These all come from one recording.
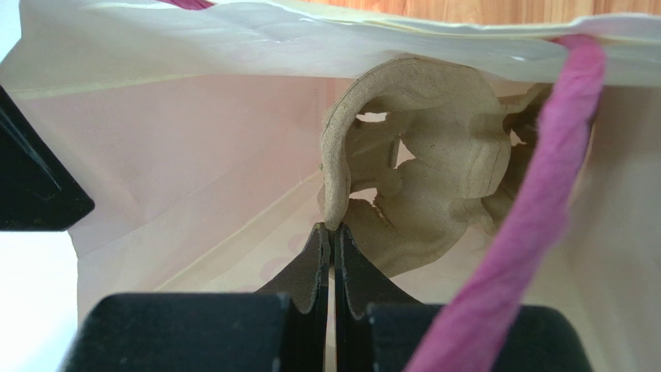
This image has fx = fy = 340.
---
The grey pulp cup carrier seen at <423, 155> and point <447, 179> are 15 mm apart.
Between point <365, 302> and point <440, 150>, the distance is 95 mm.
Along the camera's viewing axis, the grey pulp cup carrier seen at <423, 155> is 151 mm out.
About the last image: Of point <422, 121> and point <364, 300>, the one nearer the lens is point <364, 300>.
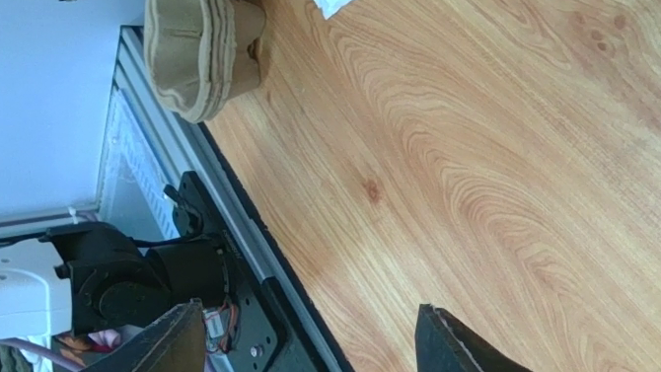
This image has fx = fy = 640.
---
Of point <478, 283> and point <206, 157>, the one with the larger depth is point <206, 157>.
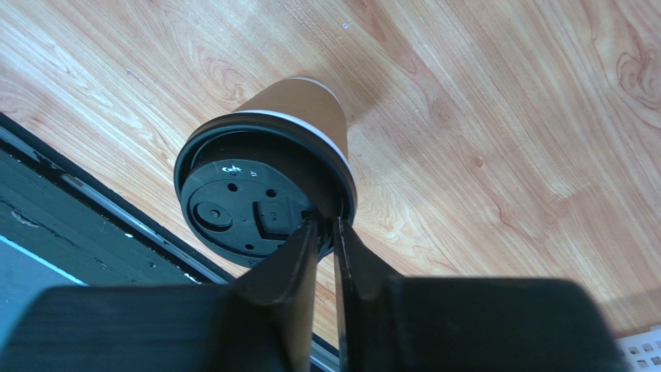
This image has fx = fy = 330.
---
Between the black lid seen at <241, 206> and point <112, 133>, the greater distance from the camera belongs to point <112, 133>.
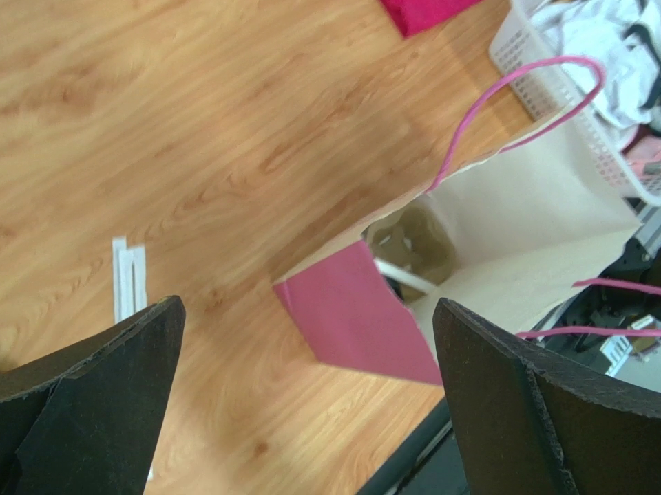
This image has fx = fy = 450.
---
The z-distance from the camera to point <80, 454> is 80 mm.
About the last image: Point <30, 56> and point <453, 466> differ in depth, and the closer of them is point <30, 56>.
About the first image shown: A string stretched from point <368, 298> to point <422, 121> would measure 94 mm.
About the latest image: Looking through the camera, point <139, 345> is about 108 mm away.
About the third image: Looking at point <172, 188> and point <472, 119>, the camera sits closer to point <472, 119>.
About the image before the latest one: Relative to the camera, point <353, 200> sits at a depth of 153 mm.
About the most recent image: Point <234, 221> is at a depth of 517 mm.
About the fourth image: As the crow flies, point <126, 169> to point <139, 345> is 434 mm.
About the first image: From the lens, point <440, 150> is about 146 mm away.
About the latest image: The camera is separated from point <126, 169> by 487 mm.
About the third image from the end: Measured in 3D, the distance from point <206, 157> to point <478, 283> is 340 mm.
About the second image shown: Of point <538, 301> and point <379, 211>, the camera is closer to point <538, 301>.
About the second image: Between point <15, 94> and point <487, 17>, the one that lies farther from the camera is point <15, 94>.
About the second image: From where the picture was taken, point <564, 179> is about 292 mm away.
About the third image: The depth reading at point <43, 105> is 263 mm.
